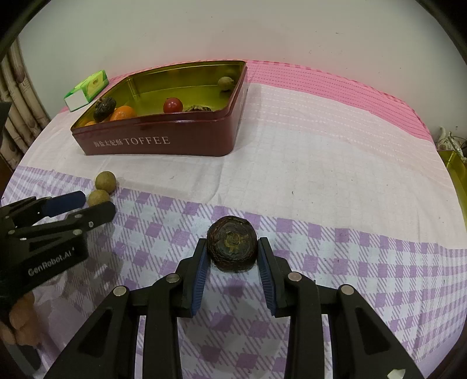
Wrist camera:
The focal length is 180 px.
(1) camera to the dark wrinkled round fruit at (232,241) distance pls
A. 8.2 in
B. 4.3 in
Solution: B. 4.3 in
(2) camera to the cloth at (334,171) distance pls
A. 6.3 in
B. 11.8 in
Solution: A. 6.3 in
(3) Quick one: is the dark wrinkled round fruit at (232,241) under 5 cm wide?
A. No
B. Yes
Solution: B. Yes
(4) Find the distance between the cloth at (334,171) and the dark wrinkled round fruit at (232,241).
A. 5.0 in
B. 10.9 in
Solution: A. 5.0 in
